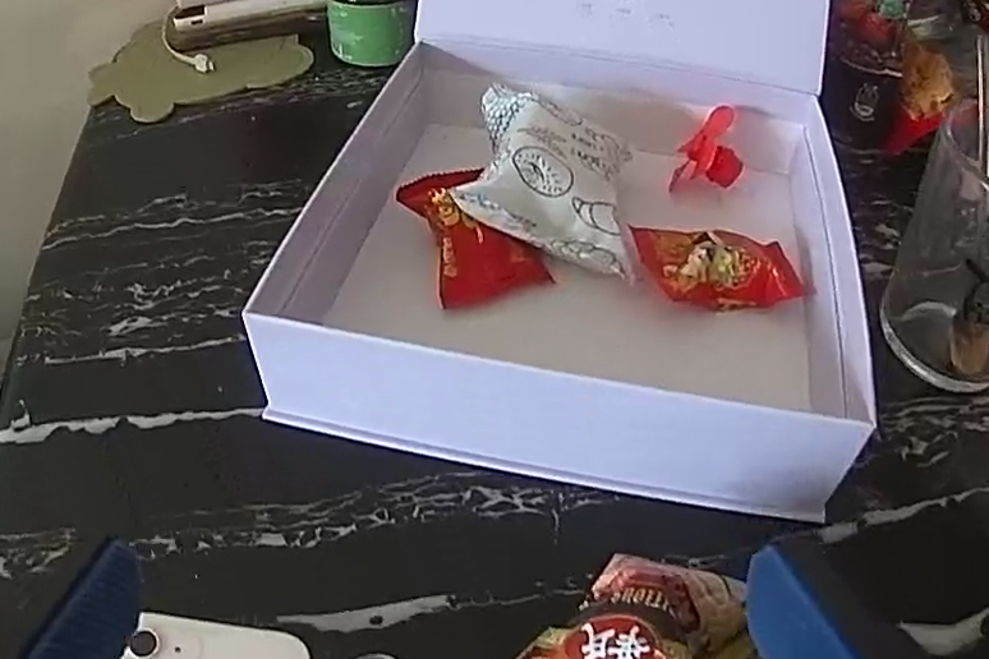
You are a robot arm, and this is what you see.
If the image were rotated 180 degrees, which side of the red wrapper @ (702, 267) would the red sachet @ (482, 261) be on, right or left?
right
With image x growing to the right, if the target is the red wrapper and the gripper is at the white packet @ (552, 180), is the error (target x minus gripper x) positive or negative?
positive
